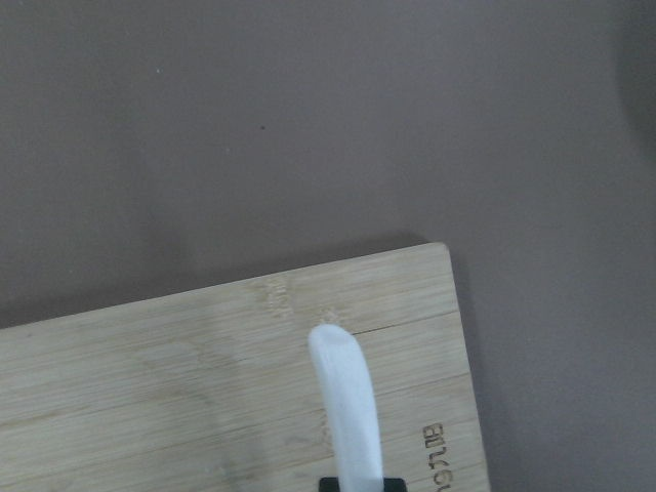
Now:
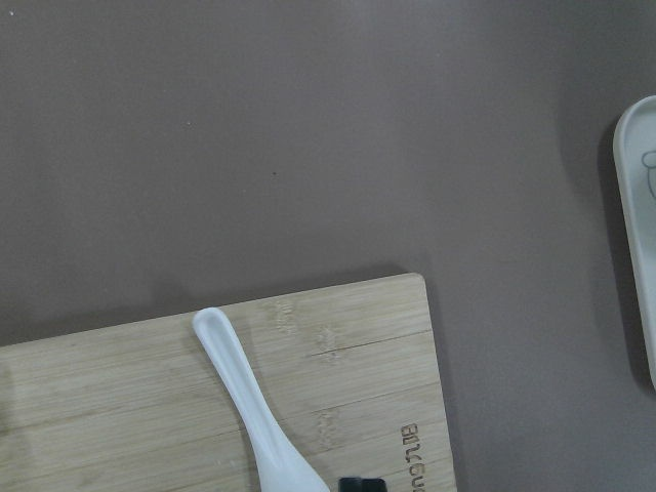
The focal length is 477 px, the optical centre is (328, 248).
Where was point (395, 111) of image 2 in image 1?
[408, 48]
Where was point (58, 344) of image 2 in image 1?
[14, 335]
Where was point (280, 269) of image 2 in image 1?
[274, 242]
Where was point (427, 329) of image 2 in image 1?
[454, 310]
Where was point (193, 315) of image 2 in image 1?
[169, 298]
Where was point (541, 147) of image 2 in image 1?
[592, 85]
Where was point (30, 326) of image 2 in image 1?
out of view
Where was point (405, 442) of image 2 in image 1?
[428, 445]
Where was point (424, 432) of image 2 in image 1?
[452, 432]
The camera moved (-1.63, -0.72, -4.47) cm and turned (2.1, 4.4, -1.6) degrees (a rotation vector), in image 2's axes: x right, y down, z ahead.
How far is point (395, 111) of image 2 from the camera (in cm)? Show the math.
Match in image 1: (408, 48)
Lens distortion: small
Corrected for the turn = (408, 48) rotated by (-2.1, -4.4, 1.6) degrees = (375, 72)
Shift in y = 72 - 111 = -39 px
Pixels from centre = 72 - 248 = -176 px
Depth = (focal length * move down - pixels from centre * move ahead) / shift = (477 * (-0.72) - (-176) * (-4.47)) / (-39) = (-343.44 - 786.72) / (-39) = -1130.16 / (-39) = 29.0 cm
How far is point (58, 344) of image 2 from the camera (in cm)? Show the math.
Match in image 1: (14, 335)
Lens distortion: small
Corrected for the turn = (14, 335) rotated by (-2.1, -4.4, 1.6) degrees = (-47, 349)
Shift in x = -47 - 58 = -105 px
Pixels from centre = -47 - 328 = -375 px
Depth = (focal length * move right - pixels from centre * move ahead) / shift = (477 * (-1.63) - (-375) * (-4.47)) / (-105) = (-777.51 - 1676.25) / (-105) = -2453.76 / (-105) = 23.4 cm
